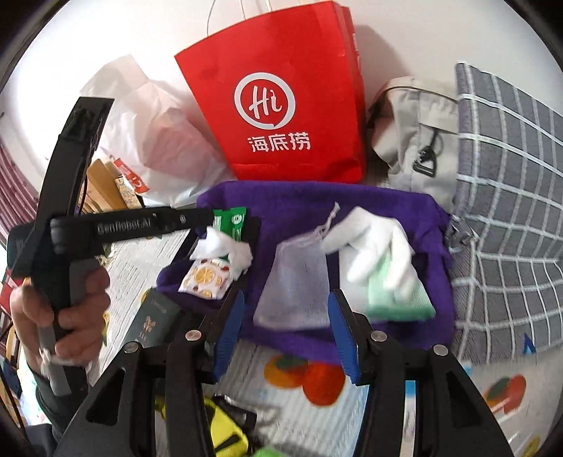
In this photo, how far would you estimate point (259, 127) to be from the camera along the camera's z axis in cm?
27.0

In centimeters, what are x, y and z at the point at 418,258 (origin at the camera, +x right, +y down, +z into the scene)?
(14.7, 2.2, 20.8)

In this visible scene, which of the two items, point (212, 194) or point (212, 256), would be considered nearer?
point (212, 256)

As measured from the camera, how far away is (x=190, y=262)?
0.946ft

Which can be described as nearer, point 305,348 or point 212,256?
point 305,348

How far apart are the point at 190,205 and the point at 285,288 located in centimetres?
27.1

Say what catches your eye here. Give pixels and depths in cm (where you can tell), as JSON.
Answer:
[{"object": "purple towel", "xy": [369, 200], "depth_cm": 26.9}, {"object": "mesh pouch", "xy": [294, 285]}]

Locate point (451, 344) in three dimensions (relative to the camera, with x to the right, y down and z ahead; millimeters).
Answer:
(150, 96, 136)

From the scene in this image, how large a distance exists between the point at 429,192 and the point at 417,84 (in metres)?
0.14

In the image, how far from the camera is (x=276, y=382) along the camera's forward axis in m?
0.19

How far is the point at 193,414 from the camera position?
0.129 ft

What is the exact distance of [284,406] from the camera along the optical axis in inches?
6.70

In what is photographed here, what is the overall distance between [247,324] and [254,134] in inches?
9.84

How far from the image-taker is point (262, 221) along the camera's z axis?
1.045 feet

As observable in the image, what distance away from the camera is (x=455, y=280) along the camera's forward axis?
0.17 meters

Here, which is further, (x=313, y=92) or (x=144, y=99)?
(x=144, y=99)

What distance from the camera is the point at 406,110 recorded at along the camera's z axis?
0.20 metres

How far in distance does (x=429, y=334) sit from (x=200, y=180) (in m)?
0.40
